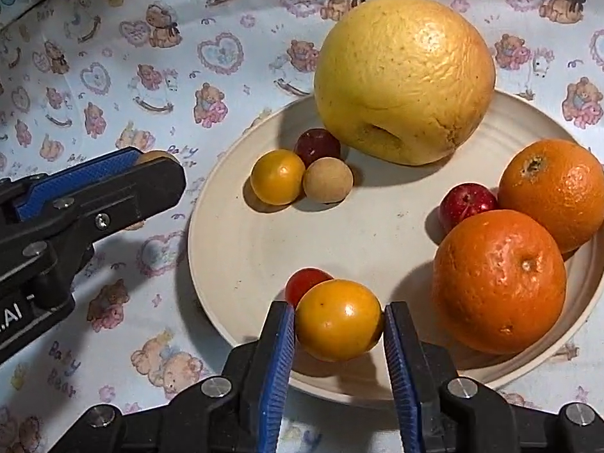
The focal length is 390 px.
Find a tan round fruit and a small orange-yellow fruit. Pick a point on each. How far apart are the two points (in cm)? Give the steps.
Tan round fruit: pixel (328, 178), depth ≈ 18.8 cm
Small orange-yellow fruit: pixel (337, 319), depth ≈ 11.4 cm
Difference across the image ≈ 4.8 cm
Depth difference = 18.8 - 11.4 = 7.4 cm
Total distance = √(difference across the image² + depth difference²) = √(4.8² + 7.4²) = 8.8 cm
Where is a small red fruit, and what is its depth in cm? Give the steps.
Location: (467, 204)
Opposite edges: (438, 216), (490, 190)
Size in pixels = √((490 - 438)² + (216 - 190)²) = 58 px
True size ≈ 2.6 cm
Depth = focal length · true size / size in pixels = 390 · 2.6 / 58 = 17.5 cm
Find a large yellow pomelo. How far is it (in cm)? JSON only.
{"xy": [403, 77], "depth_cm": 15.6}
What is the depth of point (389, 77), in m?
0.16
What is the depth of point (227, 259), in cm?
17.9
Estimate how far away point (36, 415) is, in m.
0.14
